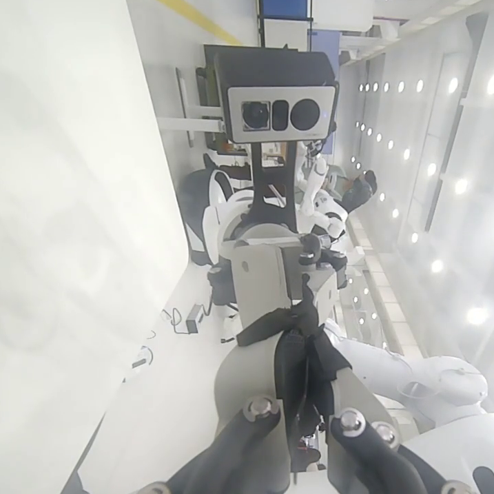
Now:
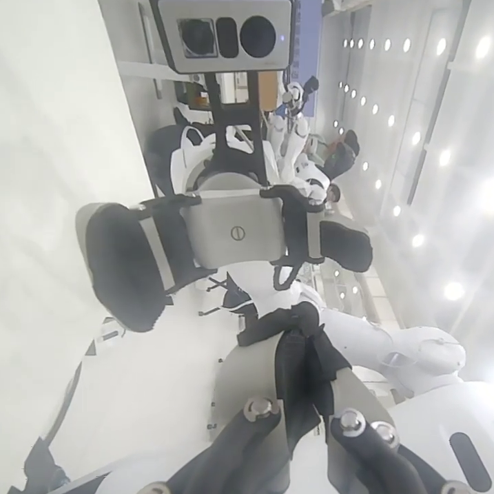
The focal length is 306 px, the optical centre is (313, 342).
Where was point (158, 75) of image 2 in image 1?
[191, 127]
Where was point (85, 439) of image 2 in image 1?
[111, 465]
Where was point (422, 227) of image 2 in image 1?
[441, 253]
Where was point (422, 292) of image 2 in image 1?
[442, 317]
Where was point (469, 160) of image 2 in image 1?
[486, 188]
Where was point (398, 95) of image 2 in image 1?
[413, 131]
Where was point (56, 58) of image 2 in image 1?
[109, 130]
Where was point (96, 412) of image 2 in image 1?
[121, 437]
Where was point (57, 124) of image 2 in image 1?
[107, 183]
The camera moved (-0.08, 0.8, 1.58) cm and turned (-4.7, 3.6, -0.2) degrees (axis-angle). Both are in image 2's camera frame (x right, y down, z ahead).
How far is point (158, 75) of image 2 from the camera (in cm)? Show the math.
Same point in image 1: (191, 127)
Lens distortion: small
Without the rotation = (191, 127) rotated by (4.7, -3.6, 0.2) degrees = (160, 79)
Parallax in y = 79 − 75 = 4 px, too small to triangulate
Estimated depth ≈ 169.5 cm
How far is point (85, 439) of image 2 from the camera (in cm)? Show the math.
Same point in image 1: (111, 465)
Lens distortion: small
Without the rotation = (111, 465) rotated by (4.7, -3.6, 0.2) degrees = (88, 441)
Parallax in x = 88 − 85 = 3 px, too small to triangulate
Estimated depth ≈ 148.0 cm
